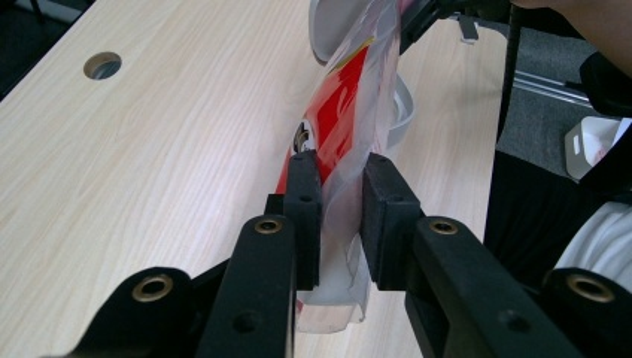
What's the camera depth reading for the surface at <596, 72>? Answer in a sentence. The camera is separated from the surface at <596, 72> by 35.8 cm.
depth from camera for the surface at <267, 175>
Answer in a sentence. From the viewpoint of this photo, the surface at <267, 175> is 36.6 cm away.
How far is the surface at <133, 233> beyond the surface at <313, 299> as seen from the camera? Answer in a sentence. Subtracting the depth of the surface at <313, 299> from that of the surface at <133, 233> gives 22.6 cm.
